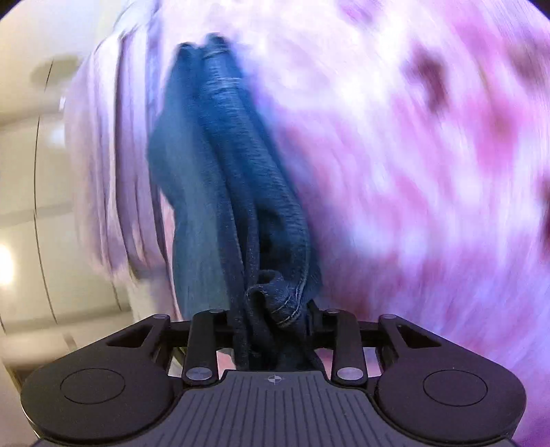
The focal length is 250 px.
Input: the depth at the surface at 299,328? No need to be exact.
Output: 0.10 m
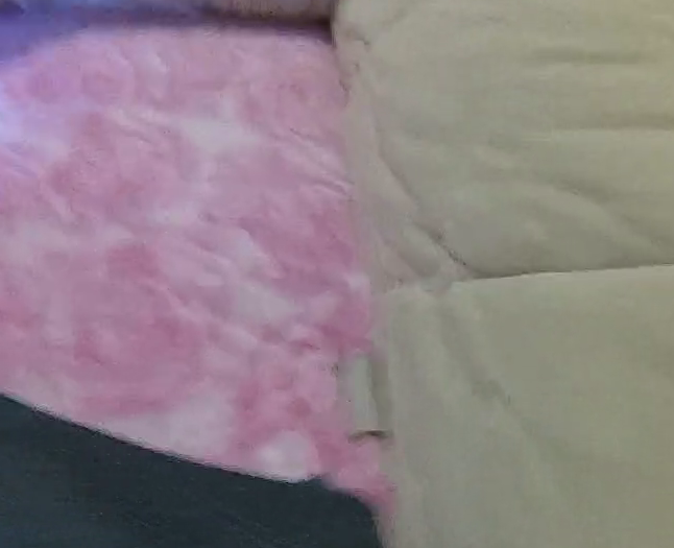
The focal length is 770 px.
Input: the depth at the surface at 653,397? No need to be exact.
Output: 0.19 m
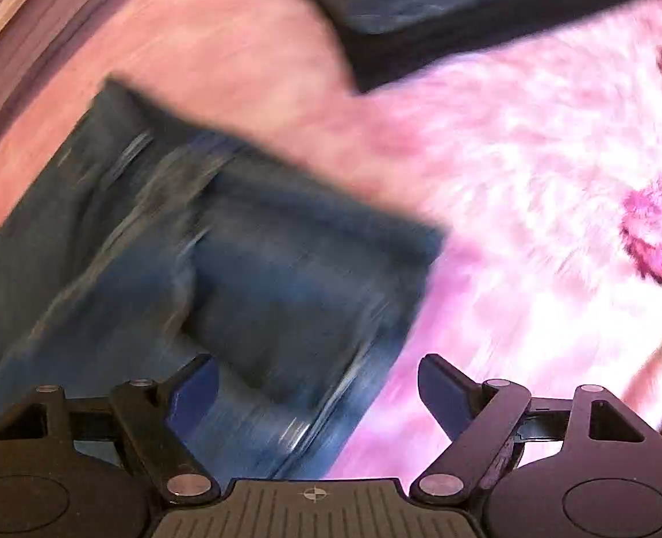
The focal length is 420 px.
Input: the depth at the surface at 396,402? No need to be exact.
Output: 0.18 m
